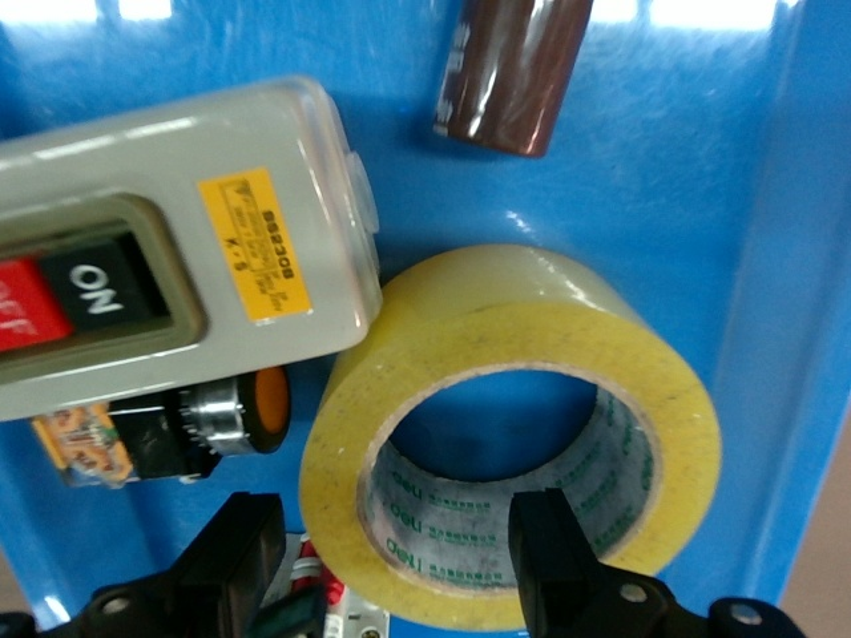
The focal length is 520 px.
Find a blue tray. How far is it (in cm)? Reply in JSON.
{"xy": [798, 265], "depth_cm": 14.6}
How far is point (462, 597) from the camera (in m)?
0.154
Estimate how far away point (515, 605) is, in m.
0.156
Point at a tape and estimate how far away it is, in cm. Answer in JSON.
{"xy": [533, 344], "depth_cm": 11.8}
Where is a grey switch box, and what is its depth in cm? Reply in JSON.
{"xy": [173, 251], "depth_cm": 10.2}
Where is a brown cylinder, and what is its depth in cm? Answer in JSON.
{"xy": [511, 75], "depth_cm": 11.4}
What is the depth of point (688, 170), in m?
0.148
